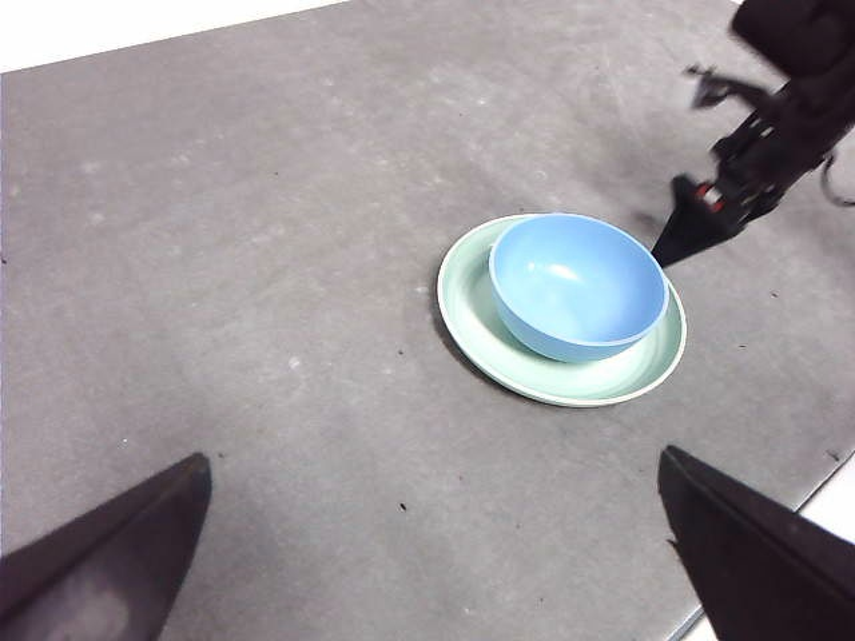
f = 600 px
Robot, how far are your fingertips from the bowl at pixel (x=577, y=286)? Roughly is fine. Looks like 42 centimetres.
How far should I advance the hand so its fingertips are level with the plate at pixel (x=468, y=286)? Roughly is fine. Roughly 38 centimetres.
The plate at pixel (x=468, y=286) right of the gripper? yes
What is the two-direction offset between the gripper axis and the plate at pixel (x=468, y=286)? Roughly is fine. Go 2 centimetres to the right and 8 centimetres down.
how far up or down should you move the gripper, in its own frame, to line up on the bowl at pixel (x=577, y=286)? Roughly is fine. The TCP, moving up or down in the gripper frame to center on the bowl at pixel (x=577, y=286), needs to go 8 centimetres down.
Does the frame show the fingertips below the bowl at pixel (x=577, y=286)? Yes.
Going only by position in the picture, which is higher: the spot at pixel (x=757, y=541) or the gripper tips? The gripper tips are higher in the picture.
